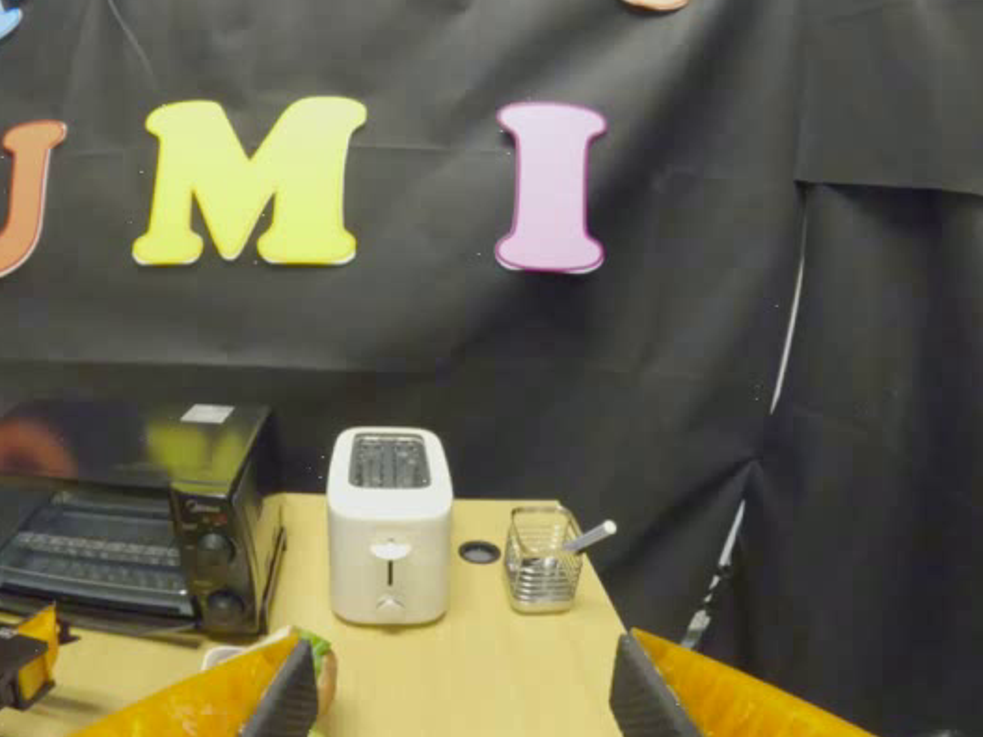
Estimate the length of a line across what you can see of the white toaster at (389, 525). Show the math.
Physical span ≈ 11.5 cm
Edge pixels: (328, 525), (449, 525)
Apparent span = 449 − 328 = 121 px
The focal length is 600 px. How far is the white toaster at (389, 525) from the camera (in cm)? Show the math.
Distance from the camera = focal length × physical span ÷ apparent span = 600 × 11.5 ÷ 121 = 57.0 cm
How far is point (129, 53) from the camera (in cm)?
70.7
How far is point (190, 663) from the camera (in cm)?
50.1
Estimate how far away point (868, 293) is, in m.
0.693
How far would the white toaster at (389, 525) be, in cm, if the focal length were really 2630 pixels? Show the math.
Distance from the camera = focal length × physical span ÷ apparent span = 2630 × 11.5 ÷ 121 = 250.0 cm
